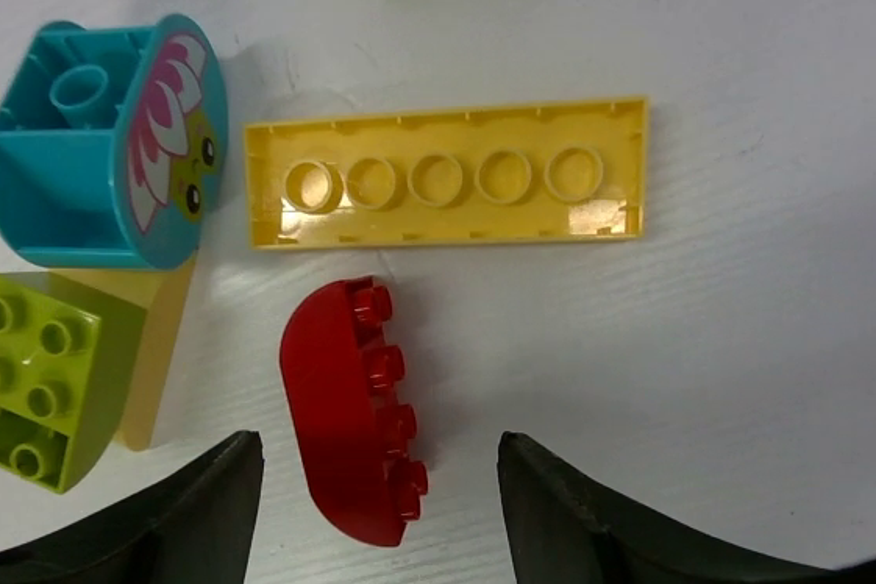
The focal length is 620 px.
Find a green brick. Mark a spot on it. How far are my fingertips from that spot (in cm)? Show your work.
Where the fingertips would meet: at (377, 446), depth ≈ 14.9 cm
Green brick: at (50, 370), depth ≈ 14.7 cm
Forward = object depth − fingertip depth = 14.7 − 14.9 = -0.2 cm
Right of the fingertips ≈ -7.9 cm
Down from the fingertips ≈ -1.8 cm
Total distance = √(forward² + right² + down²) = √((-0.2)² + (-7.9)² + (-1.8)²) = 8.1 cm
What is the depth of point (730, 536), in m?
0.160
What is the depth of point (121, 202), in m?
0.121
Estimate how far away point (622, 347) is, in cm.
15.8
